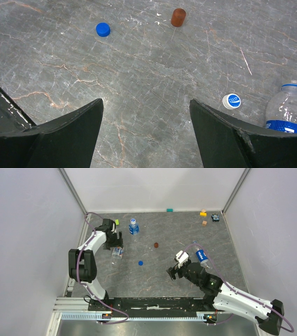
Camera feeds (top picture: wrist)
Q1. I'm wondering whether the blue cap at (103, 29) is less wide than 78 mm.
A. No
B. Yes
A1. B. Yes

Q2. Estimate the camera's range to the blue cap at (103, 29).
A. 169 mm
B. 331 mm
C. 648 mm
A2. B. 331 mm

